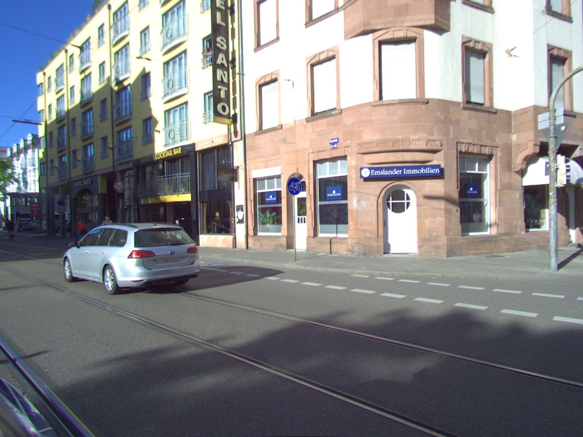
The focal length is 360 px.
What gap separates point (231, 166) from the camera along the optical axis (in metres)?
17.3

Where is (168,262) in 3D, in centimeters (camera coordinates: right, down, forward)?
(-212, 73, 634)

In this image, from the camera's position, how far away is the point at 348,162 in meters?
12.7

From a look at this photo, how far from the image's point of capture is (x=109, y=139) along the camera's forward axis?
2707 cm

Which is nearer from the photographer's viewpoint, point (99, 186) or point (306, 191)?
point (306, 191)

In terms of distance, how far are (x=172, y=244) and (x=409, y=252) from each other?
338 inches

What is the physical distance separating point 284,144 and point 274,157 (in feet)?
2.39

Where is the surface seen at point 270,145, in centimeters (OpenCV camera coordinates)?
(-86, -299, 1537)

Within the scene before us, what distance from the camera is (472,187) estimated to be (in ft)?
42.5

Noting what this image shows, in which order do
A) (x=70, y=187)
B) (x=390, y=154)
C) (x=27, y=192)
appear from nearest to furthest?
(x=390, y=154), (x=70, y=187), (x=27, y=192)

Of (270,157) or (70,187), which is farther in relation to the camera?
(70,187)

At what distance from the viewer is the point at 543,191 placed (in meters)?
14.7

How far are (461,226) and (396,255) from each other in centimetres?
245

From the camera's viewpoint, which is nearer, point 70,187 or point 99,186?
point 99,186

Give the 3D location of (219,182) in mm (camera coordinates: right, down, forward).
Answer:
(-3641, -1756, 18533)

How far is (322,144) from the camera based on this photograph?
44.2 feet

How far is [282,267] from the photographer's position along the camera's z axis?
37.6ft

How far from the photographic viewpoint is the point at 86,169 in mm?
29877

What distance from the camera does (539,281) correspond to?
8306 mm

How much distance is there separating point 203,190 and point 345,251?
32.0ft

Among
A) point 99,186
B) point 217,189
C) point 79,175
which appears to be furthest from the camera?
point 79,175

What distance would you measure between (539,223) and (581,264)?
15.2 feet

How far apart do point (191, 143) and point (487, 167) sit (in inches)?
559
